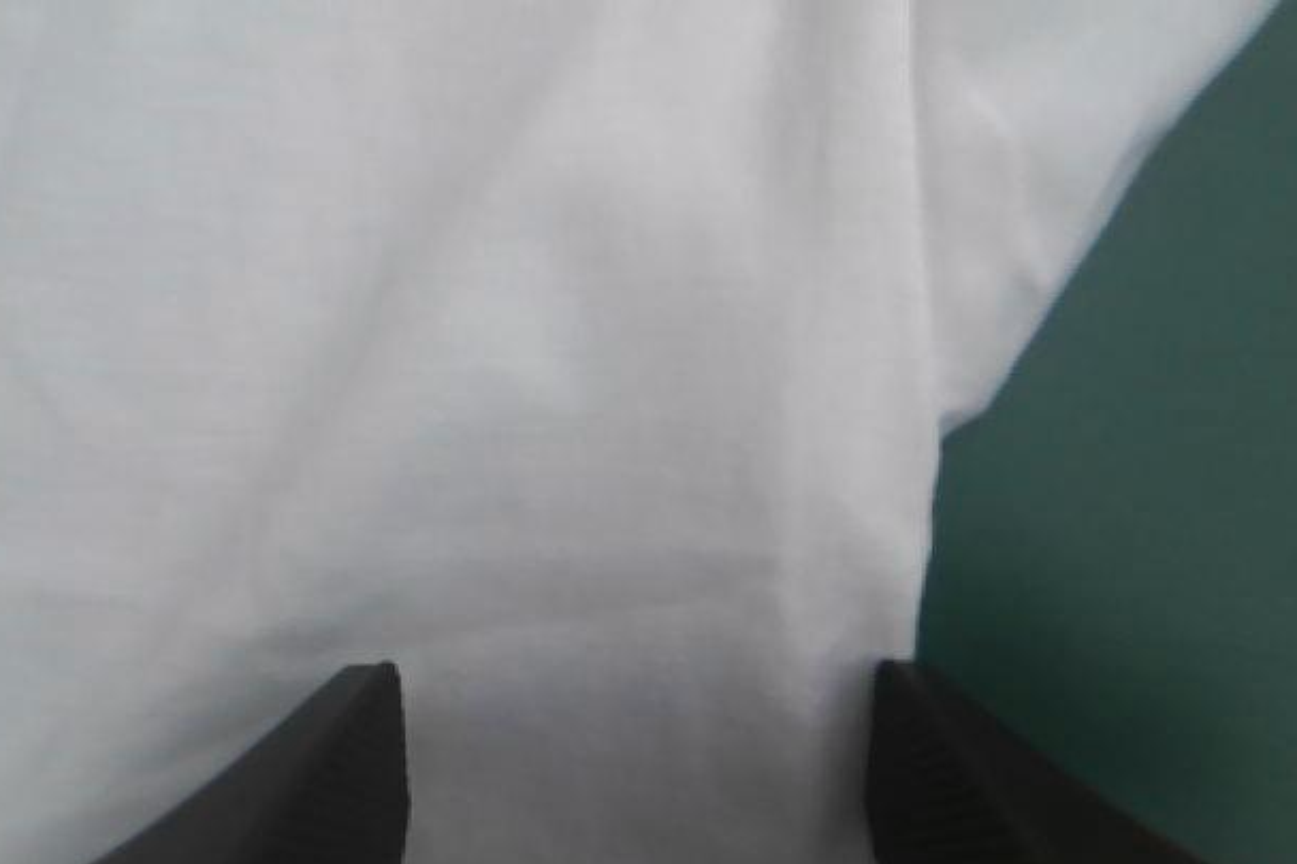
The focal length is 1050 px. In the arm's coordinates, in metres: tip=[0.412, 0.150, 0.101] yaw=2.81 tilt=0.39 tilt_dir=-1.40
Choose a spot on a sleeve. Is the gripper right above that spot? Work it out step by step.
Sleeve: at (1044, 101)
Spot straight below the gripper: (641, 722)
Gap right in the image ~ 0.046 m
Gap up in the image ~ 0.076 m
Image right, in the arm's axes = (cos(yaw), sin(yaw)) = (cos(2.81), sin(2.81)) = (-0.946, 0.326)
Image up, in the arm's axes = (-sin(yaw), cos(yaw)) = (-0.326, -0.946)
Move = gap right * image right + gap up * image up = 0.046 * (-0.946, 0.326) + 0.076 * (-0.326, -0.946) = (-0.068, -0.057) m
Target = tip + move = (0.412, 0.150) + (-0.068, -0.057) = (0.344, 0.093) m
Distance to move = sqrt((-0.068)**2 + (-0.057)**2) = 0.089 m
Lined up (within 0.02 m)? 0.089 >= 0.02, so no
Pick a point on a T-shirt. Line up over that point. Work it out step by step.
T-shirt: at (523, 350)
Spot straight below the gripper: (641, 722)
Gap right in the image ~ -0.016 m
Gap up in the image ~ 0.045 m
Image right, in the arm's axes = (cos(yaw), sin(yaw)) = (cos(2.81), sin(2.81)) = (-0.946, 0.326)
Image up, in the arm's axes = (-sin(yaw), cos(yaw)) = (-0.326, -0.946)
Move = gap right * image right + gap up * image up = -0.016 * (-0.946, 0.326) + 0.045 * (-0.326, -0.946) = (0.000, -0.048) m
Target = tip + move = (0.412, 0.150) + (0.000, -0.048) = (0.412, 0.102) m
Distance to move = sqrt(0.000**2 + (-0.048)**2) = 0.048 m
Lined up before the move (within 0.02 m)? 0.048 >= 0.02, so no
